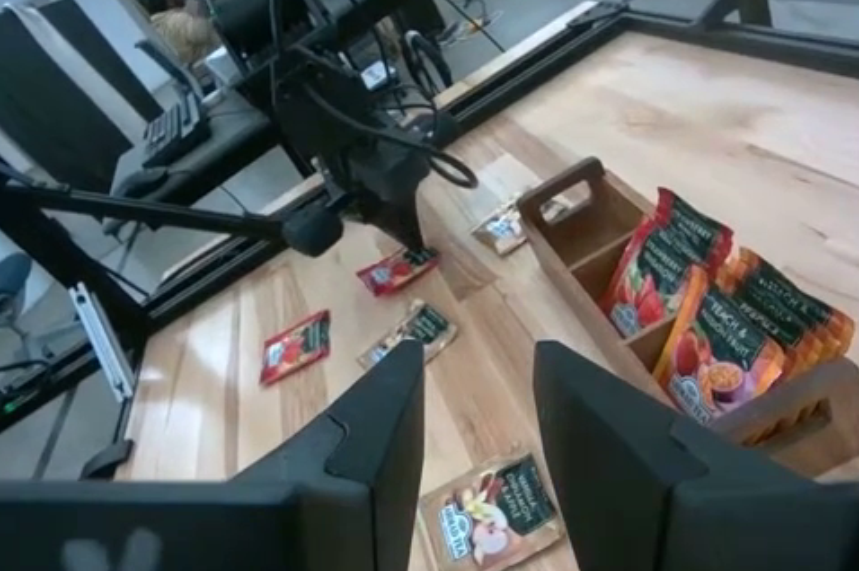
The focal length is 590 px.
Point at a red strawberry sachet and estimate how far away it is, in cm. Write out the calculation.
Location: (405, 266)
Edge pixels: (368, 285), (436, 253)
Span in pixels = √((436 - 368)² + (285 - 253)²) = 75 px
Actual span ≈ 7.5 cm
Distance from the camera = focal length × actual span / span in pixels = 590 × 7.5 / 75 = 59.0 cm
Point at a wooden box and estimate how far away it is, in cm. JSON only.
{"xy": [807, 421], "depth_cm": 25.3}
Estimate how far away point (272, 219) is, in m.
0.73
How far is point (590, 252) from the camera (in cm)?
44.5
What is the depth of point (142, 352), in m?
0.72
